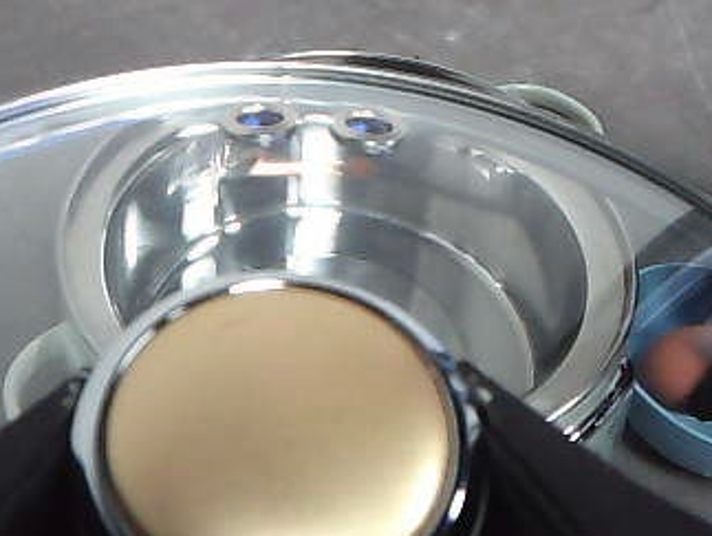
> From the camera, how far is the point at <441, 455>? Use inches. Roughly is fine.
4 inches
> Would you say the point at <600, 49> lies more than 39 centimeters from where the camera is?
yep
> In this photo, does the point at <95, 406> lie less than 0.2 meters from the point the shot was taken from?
yep
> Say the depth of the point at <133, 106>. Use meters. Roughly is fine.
0.19 meters
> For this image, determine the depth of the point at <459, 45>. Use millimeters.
733 millimeters
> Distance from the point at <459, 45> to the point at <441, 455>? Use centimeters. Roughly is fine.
66 centimeters
